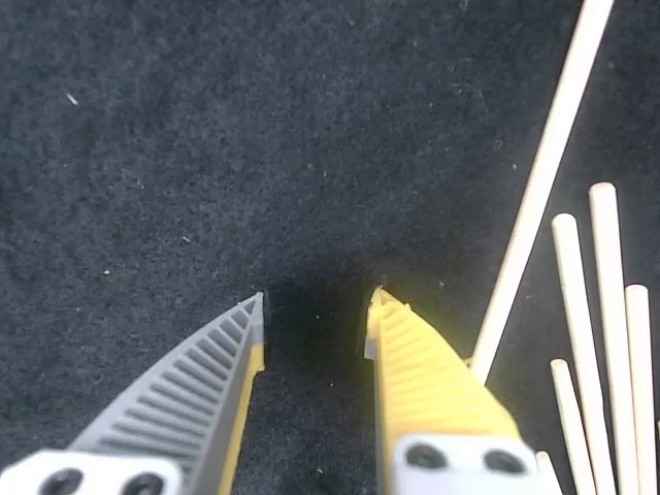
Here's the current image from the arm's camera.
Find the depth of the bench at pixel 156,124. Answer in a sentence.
The camera's distance to the bench at pixel 156,124 comes out to 11.5 cm.

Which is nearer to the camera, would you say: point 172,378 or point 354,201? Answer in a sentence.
Comparing point 172,378 with point 354,201, the nearer to the camera is point 172,378.

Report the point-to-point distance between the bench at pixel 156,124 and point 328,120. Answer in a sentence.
The bench at pixel 156,124 and point 328,120 sit about 4.2 cm from each other.

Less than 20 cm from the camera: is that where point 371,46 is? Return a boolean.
true

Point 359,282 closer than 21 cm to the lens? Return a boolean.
true

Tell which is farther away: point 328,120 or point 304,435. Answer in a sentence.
As for point 328,120 and point 304,435, the farther away is point 304,435.

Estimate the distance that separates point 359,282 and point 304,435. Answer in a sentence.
As the crow flies, point 359,282 to point 304,435 is 5.3 cm.

